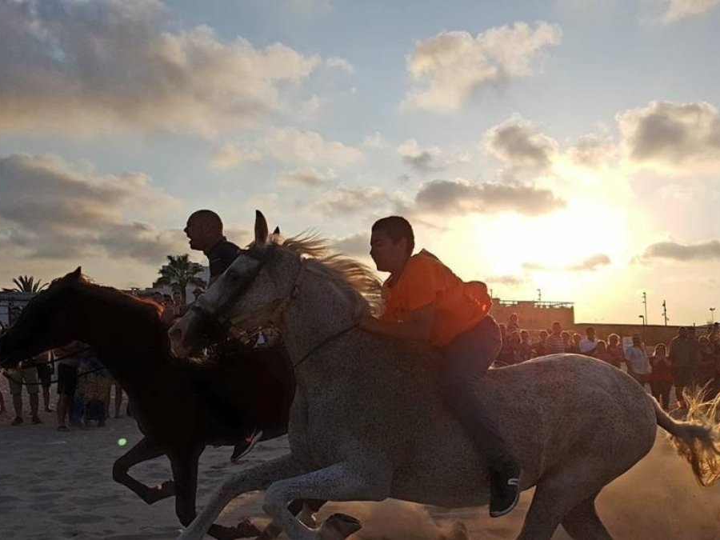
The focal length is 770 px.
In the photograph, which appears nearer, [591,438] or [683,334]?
[591,438]

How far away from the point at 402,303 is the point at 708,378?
15.1 m

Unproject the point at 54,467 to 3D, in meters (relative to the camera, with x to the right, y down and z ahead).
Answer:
(-3.89, 2.51, 9.79)

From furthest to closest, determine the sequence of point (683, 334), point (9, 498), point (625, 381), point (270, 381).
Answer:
point (683, 334) → point (9, 498) → point (270, 381) → point (625, 381)

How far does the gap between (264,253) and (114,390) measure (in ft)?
49.0

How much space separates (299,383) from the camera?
4.46 meters

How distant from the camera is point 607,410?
4887 mm

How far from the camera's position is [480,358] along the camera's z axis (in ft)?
14.7

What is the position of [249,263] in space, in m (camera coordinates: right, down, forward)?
(-0.62, -0.04, 4.29)

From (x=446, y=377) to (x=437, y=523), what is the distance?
288 cm

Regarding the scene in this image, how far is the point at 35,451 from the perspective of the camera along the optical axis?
1123 cm

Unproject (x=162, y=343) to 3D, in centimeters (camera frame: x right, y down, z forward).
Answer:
(-156, 58, 608)

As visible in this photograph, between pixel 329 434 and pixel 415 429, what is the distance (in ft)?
1.63

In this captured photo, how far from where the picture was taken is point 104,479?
8.91 metres

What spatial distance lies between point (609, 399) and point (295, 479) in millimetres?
2171

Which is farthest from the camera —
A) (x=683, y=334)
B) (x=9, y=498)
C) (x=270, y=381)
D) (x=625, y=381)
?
(x=683, y=334)

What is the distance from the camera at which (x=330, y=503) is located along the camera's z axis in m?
7.03

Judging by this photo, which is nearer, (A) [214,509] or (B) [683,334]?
(A) [214,509]

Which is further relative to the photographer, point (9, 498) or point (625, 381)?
point (9, 498)

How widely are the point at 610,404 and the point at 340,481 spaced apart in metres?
1.97

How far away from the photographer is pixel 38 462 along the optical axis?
10195 mm

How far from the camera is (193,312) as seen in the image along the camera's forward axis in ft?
13.7

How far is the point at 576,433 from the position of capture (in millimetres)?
4779
